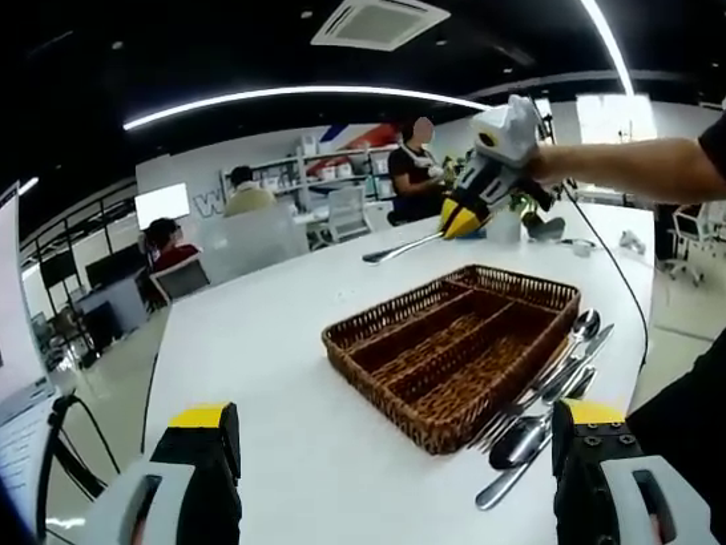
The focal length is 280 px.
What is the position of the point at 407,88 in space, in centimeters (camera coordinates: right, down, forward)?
(63.8, -290.1, 369.0)

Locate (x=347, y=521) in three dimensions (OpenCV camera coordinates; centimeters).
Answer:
(-1.8, 20.5, 16.5)

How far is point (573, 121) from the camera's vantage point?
320.8 cm

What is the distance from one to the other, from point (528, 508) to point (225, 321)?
65.3 cm

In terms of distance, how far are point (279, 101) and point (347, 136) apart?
1398 millimetres

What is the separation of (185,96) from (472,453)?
382.9 cm

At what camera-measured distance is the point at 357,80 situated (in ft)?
10.568

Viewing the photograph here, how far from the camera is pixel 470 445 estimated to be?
0.217 m

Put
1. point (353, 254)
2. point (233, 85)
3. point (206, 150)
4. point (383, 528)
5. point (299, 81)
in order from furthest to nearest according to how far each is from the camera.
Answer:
point (206, 150) → point (299, 81) → point (233, 85) → point (353, 254) → point (383, 528)

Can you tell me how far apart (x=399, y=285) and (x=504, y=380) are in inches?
15.51

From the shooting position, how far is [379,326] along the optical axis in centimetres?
44.4

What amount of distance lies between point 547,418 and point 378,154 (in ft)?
15.445

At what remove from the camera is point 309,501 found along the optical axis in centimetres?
18.6

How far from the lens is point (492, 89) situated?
3739 mm

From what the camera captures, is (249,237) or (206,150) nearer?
(249,237)

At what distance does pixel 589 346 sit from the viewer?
0.949 feet

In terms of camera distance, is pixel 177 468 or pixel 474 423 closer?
pixel 177 468

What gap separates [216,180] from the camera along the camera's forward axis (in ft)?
12.341

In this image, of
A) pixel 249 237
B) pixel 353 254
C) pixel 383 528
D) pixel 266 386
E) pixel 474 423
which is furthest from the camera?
pixel 249 237

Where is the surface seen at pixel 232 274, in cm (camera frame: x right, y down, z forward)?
(-56.3, 0.3, 111.6)

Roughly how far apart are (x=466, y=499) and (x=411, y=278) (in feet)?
1.673

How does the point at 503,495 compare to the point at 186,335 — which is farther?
the point at 186,335

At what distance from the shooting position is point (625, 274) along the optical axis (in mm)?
440
